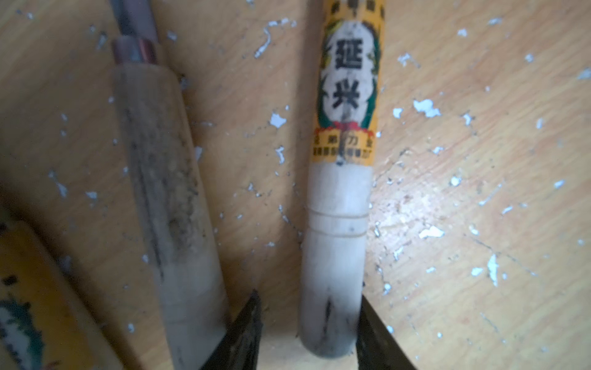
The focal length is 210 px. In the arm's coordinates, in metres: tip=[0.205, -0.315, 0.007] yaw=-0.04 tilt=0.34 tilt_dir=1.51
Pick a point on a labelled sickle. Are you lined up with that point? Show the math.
Labelled sickle: pixel (340, 199)
Going straight down, the gripper lands at: (303, 303)
Gap right in the picture ≈ 0.013 m
Gap up in the picture ≈ 0.050 m
Picture right, in the arm's axes = (cos(yaw), sin(yaw)) = (cos(-0.04), sin(-0.04)) = (0.999, -0.040)
Picture up, in the arm's axes = (-sin(yaw), cos(yaw)) = (0.040, 0.999)
Move = gap right * picture right + gap up * picture up = 0.013 * (0.999, -0.040) + 0.050 * (0.040, 0.999) = (0.015, 0.049) m
Target = tip + move = (0.205, -0.315) + (0.015, 0.049) = (0.220, -0.266) m
Distance to move = sqrt(0.015^2 + 0.049^2) = 0.051 m
Lined up (within 0.02 m)? 0.051 >= 0.02, so no
